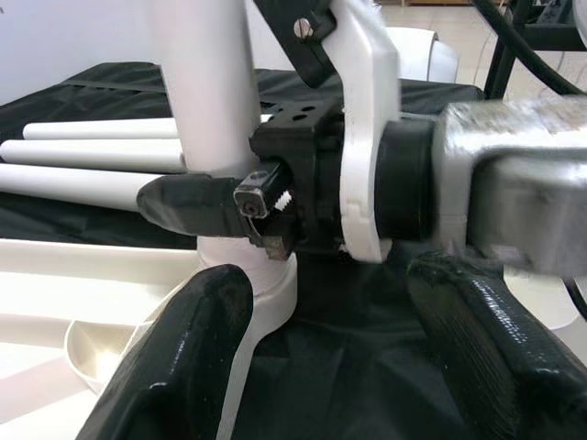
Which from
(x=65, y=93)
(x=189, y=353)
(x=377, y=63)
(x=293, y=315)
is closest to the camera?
(x=189, y=353)

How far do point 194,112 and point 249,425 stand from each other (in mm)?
157

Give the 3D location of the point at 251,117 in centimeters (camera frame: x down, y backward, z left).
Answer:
(-4.6, -15.9, 1.9)

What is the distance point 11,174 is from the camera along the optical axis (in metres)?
0.32

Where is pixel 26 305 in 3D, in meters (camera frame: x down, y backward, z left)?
(0.051, -0.229, 0.169)

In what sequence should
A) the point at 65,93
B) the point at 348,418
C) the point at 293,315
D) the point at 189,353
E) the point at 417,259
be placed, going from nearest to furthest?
the point at 189,353 < the point at 417,259 < the point at 348,418 < the point at 293,315 < the point at 65,93

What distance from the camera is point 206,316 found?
72 millimetres

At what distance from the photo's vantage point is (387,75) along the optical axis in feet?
0.41

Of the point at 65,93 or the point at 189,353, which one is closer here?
the point at 189,353

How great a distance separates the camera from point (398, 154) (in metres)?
0.12

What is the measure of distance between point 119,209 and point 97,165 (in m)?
0.05

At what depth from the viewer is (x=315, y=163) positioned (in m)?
0.13

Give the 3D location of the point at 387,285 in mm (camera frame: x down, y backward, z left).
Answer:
(41, -246, -62)

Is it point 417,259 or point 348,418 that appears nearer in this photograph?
point 417,259

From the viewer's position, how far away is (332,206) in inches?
5.39

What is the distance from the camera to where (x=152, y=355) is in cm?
6.3

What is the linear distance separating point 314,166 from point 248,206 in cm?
2.8

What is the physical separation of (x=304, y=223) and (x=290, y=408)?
110 millimetres

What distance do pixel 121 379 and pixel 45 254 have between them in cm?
22.7

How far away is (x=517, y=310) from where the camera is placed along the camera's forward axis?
6.6cm

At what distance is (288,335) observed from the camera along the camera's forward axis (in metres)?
0.23

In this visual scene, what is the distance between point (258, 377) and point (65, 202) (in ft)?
0.80
